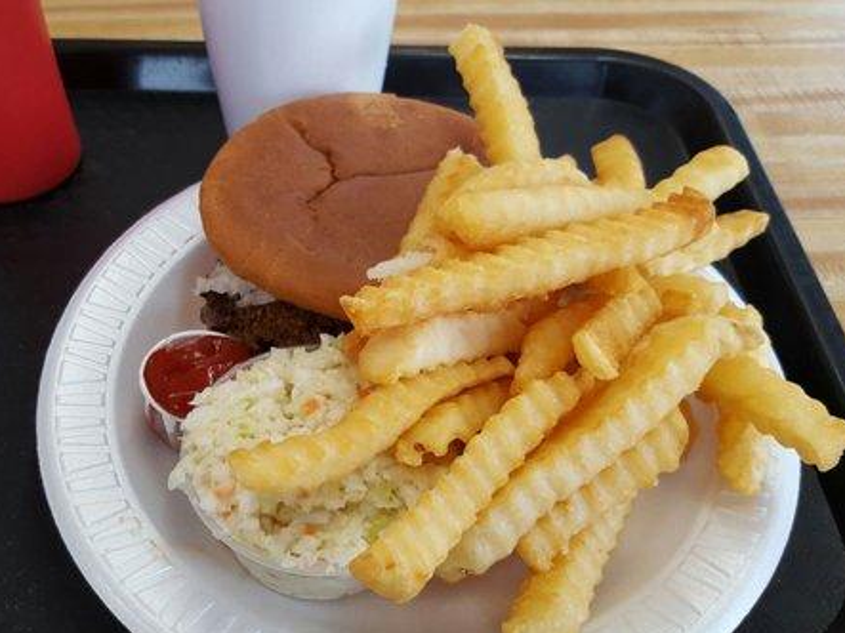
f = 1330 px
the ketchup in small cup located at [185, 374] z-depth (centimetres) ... 40
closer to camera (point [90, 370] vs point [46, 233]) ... point [90, 370]
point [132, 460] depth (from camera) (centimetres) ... 39
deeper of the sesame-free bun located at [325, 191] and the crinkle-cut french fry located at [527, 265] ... sesame-free bun
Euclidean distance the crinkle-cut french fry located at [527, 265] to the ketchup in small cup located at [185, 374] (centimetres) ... 12
